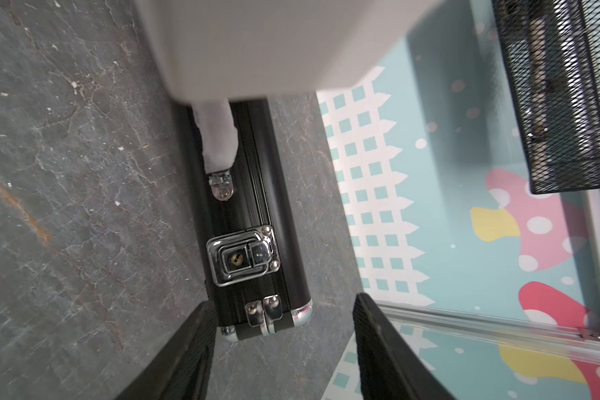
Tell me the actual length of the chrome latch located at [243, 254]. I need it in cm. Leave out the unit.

4.2

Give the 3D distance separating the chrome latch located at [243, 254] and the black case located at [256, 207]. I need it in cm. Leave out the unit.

2.8

